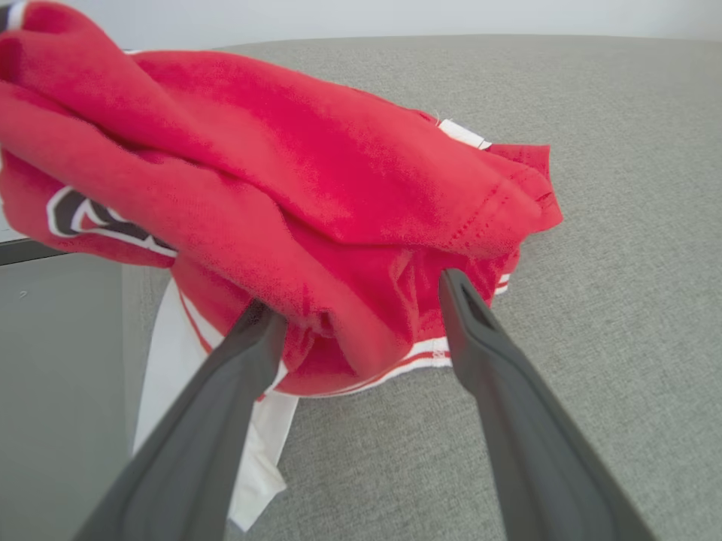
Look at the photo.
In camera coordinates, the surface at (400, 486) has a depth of 15.1 centimetres.
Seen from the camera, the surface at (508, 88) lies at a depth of 30.9 centimetres.
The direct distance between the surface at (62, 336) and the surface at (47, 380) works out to 5.6 centimetres.
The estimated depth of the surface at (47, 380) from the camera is 43.1 centimetres.
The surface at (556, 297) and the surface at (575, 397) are 5.4 centimetres apart.
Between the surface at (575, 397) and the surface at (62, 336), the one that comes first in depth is the surface at (575, 397).
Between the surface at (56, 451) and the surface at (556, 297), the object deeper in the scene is the surface at (56, 451).
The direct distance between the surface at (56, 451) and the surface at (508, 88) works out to 59.1 centimetres.
